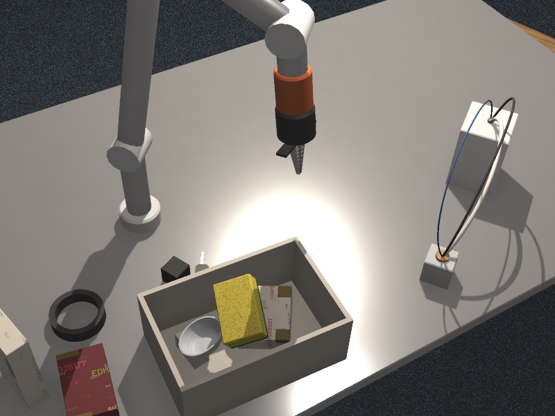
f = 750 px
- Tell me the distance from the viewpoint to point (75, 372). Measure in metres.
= 1.21
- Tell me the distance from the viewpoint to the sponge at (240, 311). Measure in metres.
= 1.21
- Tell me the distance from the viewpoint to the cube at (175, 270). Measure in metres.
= 1.39
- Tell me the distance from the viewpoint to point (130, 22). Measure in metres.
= 1.15
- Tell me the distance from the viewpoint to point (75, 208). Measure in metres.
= 1.54
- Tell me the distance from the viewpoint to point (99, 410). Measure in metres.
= 1.17
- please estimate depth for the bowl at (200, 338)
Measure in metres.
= 1.29
